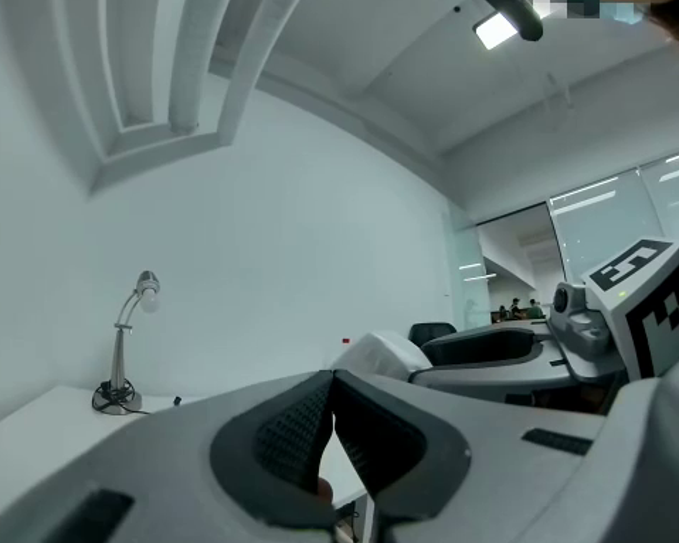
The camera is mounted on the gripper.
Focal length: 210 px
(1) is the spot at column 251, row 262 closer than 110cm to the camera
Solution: Yes.
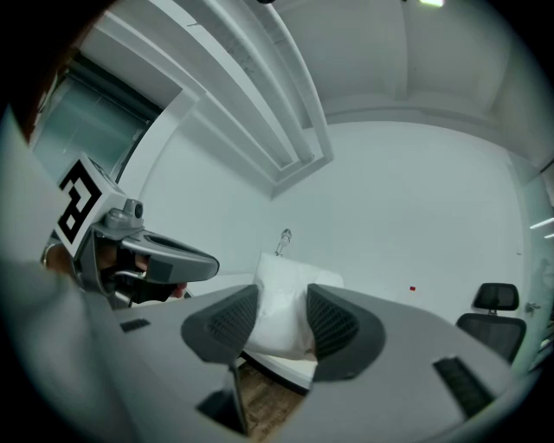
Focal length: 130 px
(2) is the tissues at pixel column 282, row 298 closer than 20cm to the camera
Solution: Yes.
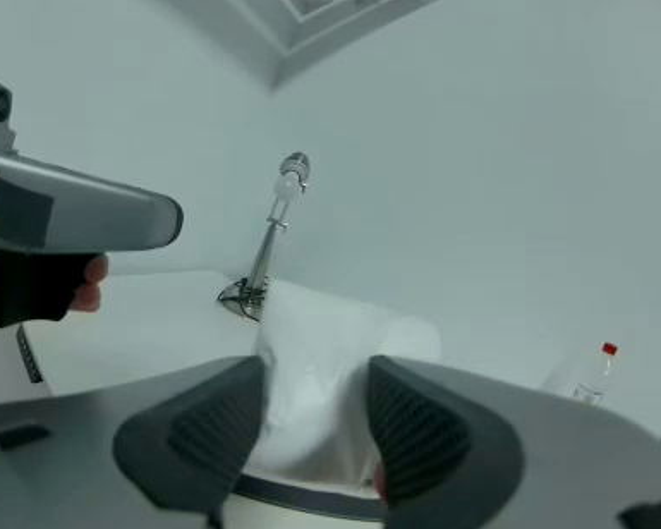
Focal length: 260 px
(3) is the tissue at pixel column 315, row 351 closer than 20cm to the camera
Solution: Yes.
